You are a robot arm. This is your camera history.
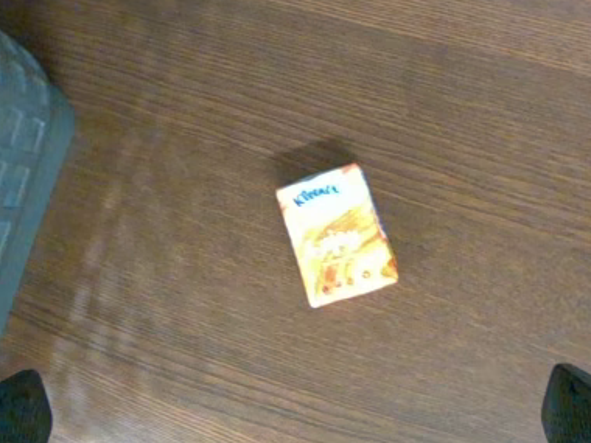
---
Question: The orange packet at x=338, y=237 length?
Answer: It's 7.6 centimeters long.

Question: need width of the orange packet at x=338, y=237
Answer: Something like 5.3 centimeters.

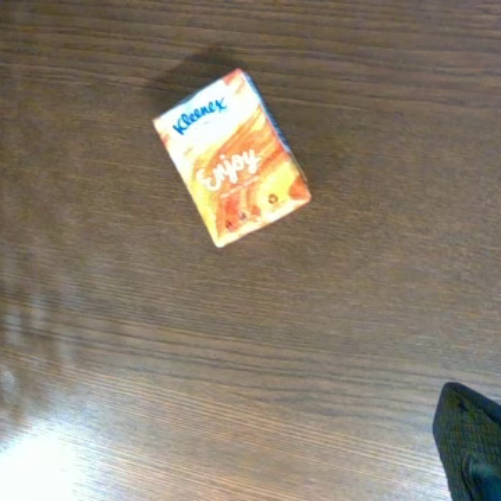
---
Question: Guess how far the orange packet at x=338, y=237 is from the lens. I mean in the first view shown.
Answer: Roughly 29.7 centimeters.

